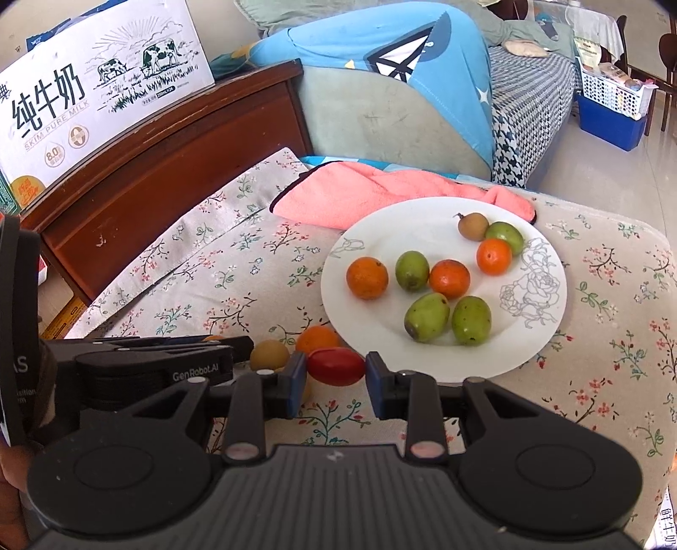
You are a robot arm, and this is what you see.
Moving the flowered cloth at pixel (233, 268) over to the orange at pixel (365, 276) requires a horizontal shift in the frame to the right.
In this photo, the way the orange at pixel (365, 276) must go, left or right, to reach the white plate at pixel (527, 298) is right.
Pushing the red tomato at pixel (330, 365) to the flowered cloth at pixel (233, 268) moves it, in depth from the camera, farther
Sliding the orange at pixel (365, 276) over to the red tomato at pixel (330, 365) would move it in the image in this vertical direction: down.
